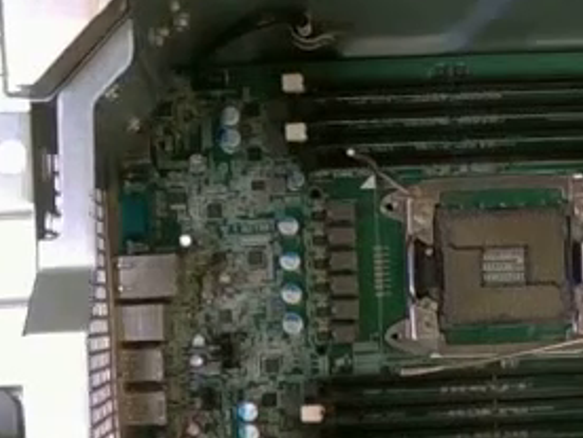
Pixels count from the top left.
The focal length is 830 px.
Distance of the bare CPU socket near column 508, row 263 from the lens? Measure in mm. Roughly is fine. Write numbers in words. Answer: Three hundred sixty-two millimetres
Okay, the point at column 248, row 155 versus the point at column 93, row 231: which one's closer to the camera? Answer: The point at column 93, row 231
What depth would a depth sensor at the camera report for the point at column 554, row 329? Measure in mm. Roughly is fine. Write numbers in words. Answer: Three hundred fifty-nine millimetres
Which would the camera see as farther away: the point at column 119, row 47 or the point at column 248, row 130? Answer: The point at column 248, row 130
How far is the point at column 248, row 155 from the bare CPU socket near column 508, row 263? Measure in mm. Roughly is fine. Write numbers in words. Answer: One hundred twenty-one millimetres
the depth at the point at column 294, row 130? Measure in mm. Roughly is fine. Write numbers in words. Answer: Three hundred forty-nine millimetres
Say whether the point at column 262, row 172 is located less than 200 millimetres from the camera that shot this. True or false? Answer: False
